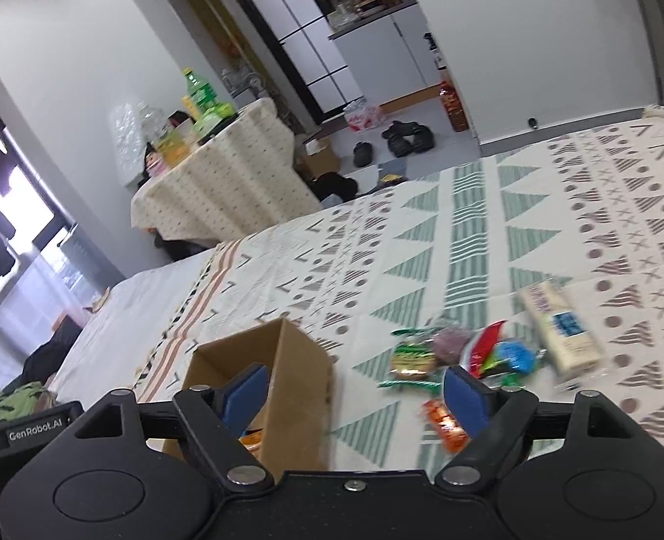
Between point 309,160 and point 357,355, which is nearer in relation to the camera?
point 357,355

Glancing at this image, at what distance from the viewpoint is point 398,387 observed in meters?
0.346

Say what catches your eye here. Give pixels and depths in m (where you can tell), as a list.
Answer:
- loose snacks (472, 358): 0.301 m
- long pale bar (560, 331): 0.264 m
- box (296, 390): 0.316 m
- orange sachet (445, 422)
- green-ended cake (411, 360): 0.341 m

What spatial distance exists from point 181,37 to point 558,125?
187.4 cm

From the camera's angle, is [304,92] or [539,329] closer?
[539,329]

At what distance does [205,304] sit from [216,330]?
0.128 m

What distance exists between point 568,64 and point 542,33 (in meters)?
0.165

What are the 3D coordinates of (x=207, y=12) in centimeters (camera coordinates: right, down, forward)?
(-116.6, -232.4, 256.4)

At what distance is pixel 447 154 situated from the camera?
5.364 feet

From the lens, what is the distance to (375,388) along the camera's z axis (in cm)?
36.0

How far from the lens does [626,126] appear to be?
414 millimetres

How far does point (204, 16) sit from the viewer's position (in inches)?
101.85

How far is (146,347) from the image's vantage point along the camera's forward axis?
2.467 feet

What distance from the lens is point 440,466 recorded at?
260 millimetres

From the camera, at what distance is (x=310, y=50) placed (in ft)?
9.235

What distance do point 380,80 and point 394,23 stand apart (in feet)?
1.529

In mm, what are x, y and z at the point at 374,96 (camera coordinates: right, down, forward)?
(308, -1315, 2529)

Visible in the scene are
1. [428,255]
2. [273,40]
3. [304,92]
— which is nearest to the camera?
[428,255]
